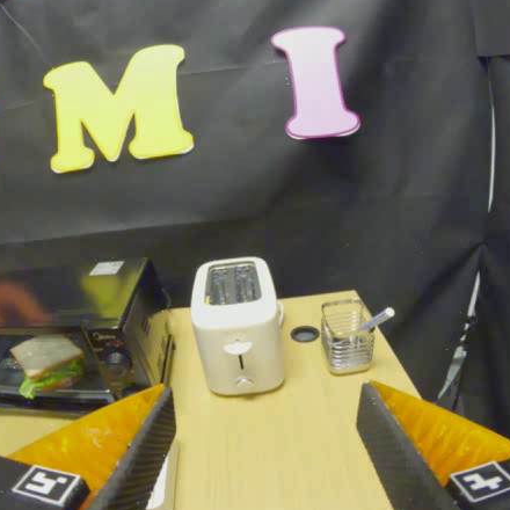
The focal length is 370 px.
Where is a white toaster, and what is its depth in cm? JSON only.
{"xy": [233, 298], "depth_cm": 52.6}
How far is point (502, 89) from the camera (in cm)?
69.0
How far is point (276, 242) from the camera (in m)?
0.861
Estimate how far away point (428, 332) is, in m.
0.970
